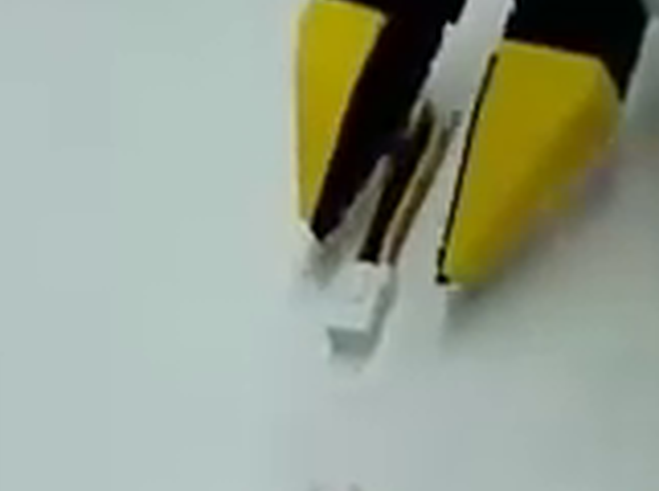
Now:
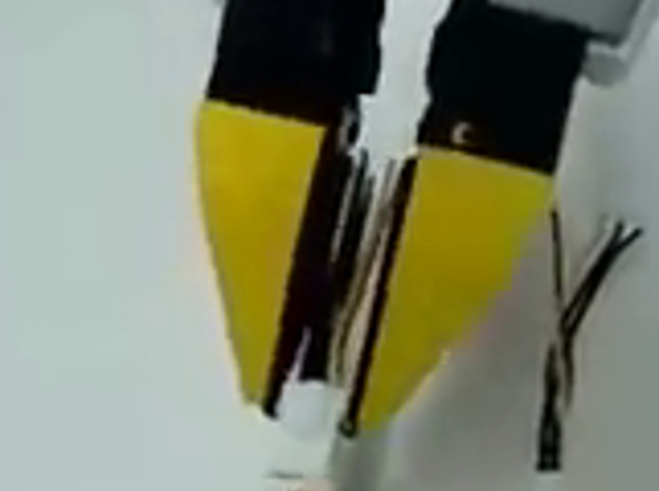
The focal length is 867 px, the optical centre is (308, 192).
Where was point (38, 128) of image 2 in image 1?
[163, 36]
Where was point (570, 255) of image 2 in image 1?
out of view
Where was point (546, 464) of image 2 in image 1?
out of view
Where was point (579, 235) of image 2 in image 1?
out of view
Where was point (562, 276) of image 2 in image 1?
out of view
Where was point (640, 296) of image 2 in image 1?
out of view
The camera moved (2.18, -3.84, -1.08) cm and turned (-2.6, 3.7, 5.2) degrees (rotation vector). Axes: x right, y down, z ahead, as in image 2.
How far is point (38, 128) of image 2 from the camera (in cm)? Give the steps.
In image 1: (163, 36)
Lens distortion: too large to triangulate
Estimated depth: about 29.3 cm
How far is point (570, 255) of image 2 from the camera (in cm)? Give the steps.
In image 1: out of view, so can't triangulate
Estimated depth: about 21.2 cm
